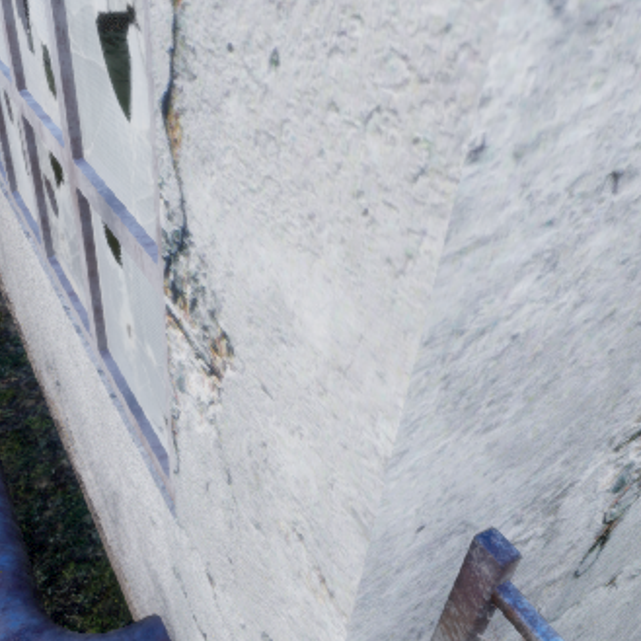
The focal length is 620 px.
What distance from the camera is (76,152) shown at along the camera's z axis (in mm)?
3040

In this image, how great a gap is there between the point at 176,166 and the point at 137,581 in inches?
144

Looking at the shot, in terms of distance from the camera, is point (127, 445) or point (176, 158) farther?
point (127, 445)

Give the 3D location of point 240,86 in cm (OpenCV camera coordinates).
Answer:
(-18, -50, 135)

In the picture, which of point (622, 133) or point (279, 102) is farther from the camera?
point (279, 102)

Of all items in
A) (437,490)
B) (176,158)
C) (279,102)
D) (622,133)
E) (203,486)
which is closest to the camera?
(622,133)

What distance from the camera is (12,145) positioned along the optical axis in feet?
17.2

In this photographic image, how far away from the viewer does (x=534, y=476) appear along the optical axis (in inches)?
64.8

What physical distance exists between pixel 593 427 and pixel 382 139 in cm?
107

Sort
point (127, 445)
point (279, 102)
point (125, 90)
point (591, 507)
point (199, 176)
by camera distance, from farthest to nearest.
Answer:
point (125, 90)
point (127, 445)
point (591, 507)
point (199, 176)
point (279, 102)

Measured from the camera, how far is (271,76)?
1237mm

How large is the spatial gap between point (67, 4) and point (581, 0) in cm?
255

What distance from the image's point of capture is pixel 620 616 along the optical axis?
3.45 m

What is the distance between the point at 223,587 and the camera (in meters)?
2.44

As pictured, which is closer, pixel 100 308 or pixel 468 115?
pixel 468 115

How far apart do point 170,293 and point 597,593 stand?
2285mm

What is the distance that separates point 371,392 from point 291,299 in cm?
31

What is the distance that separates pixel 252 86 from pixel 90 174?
6.17ft

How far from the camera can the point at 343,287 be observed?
119 centimetres

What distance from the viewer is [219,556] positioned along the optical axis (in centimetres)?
237

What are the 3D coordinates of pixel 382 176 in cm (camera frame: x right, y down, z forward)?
(9, -23, 102)

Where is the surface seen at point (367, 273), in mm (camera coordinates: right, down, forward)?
(78, -80, 1121)

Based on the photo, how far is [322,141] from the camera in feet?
3.75
